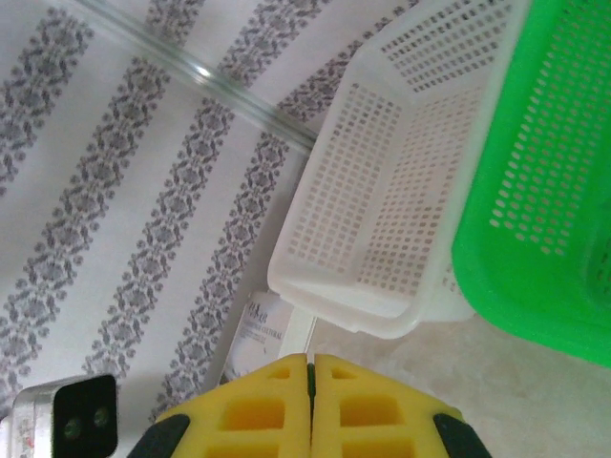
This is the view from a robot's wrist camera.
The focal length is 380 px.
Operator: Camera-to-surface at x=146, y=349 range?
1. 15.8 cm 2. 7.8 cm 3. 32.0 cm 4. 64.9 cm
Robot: 4.
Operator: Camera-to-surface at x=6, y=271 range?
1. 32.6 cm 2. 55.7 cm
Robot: 2.
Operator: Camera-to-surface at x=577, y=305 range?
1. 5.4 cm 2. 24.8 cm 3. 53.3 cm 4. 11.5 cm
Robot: 2.
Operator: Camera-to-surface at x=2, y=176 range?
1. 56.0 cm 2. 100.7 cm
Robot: 1.
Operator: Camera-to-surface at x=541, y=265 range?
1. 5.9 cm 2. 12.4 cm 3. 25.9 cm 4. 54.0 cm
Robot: 3.
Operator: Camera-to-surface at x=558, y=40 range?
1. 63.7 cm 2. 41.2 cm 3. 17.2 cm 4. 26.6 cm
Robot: 4.
